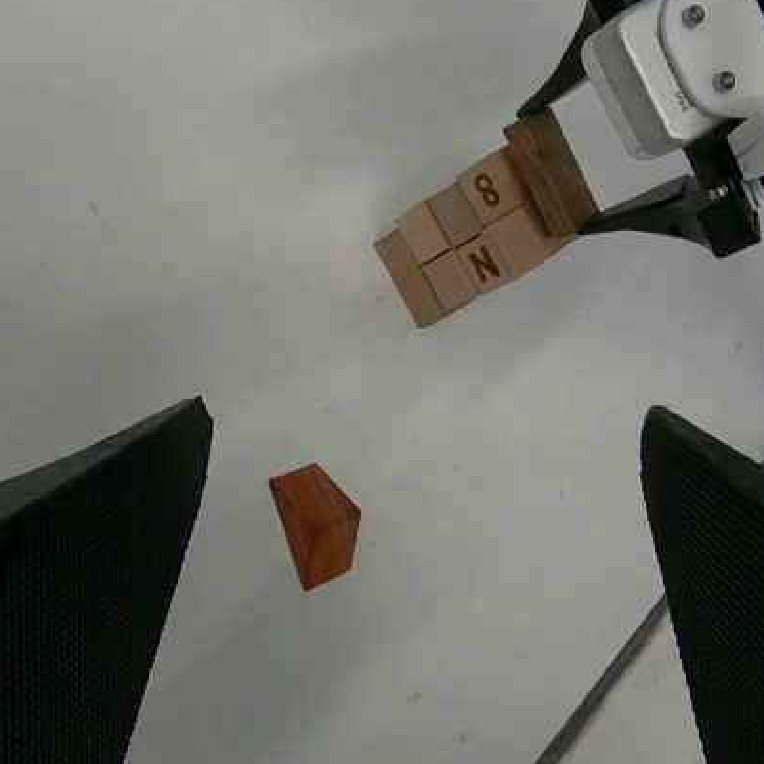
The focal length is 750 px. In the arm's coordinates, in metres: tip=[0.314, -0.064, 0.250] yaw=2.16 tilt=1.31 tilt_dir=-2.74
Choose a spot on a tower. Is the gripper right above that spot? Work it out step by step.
Tower: at (482, 232)
Where the gripper would land: (128, 523)
Offset right in the image ≈ 0.136 m
Offset up in the image ≈ 0.155 m
Image right, in the arm's axes = (cos(yaw), sin(yaw)) = (cos(2.16), sin(2.16)) = (-0.556, 0.831)
Image up, in the arm's axes = (-sin(yaw), cos(yaw)) = (-0.831, -0.556)
Move = offset right × image right + offset up × image up = 0.136 × (-0.556, 0.831) + 0.155 × (-0.831, -0.556) = (-0.204, 0.027) m
Goal = tip + move = (0.314, -0.064) + (-0.204, 0.027) = (0.110, -0.037) m
Distance to move = √((-0.204)² + 0.027²) = 0.206 m
Lined up (within 0.02 m)? 0.206 ≥ 0.02, so no
